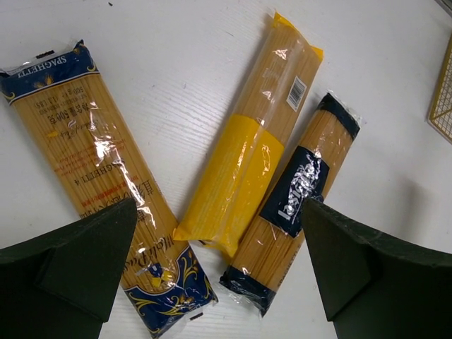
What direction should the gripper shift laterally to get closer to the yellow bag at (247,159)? right
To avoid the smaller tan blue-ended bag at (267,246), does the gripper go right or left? left
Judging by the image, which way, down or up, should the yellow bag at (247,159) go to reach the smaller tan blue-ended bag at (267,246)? down
